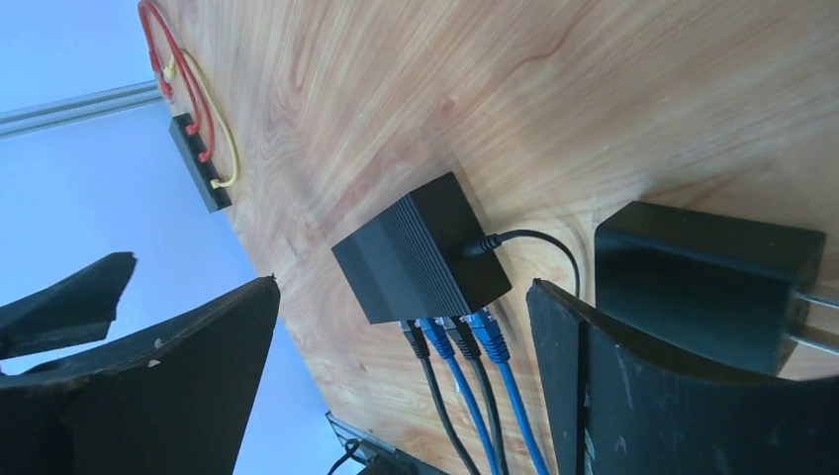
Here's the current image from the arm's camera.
In 3D, how far are the fingertips from the switch at pixel column 420, row 252? Give it in centimeters.
About 6.5 centimeters.
What's the sideways correction so the jaws line up with the adapter at pixel column 707, row 276? Give it in centimeters.
Right by 7.9 centimeters.
Question for the scene: gripper goes 6 centimeters ahead in its facing direction — is the plugs at pixel column 463, row 338 still beyond it? (Y/N)
N.
